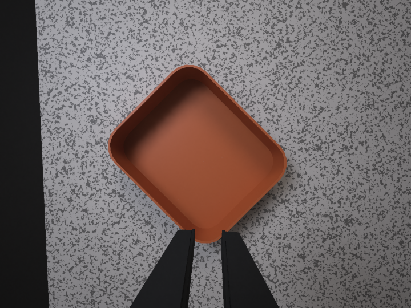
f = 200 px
Are the camera and the tray near (197, 154) separated by more than 30 inches?
=> No.
Any idea how far the tray near (197, 154) is from pixel (162, 147)? No need to be exact. Don't use digits.
=> Two inches.
Estimate how far from the lens pixel (31, 100) is. No need to be exact. Don't use digits.
=> Forty-eight inches.
Find the distance between pixel (181, 160) and pixel (31, 100). No need to be exact. Don't use digits.
=> Fifty-seven inches.
How far is pixel (398, 24) from me, looking through this camera? No need to be exact. Don't use digits.
=> Eleven inches.
how far away is pixel (106, 278) from pixel (297, 258)
No need to be exact. Don't use digits.
=> Eleven inches.
what depth is pixel (106, 278) at
No need to be exact. Don't use digits.
=> Eleven inches.
Is pixel (162, 147) less than 8.3 inches out from the lens?
=> No.
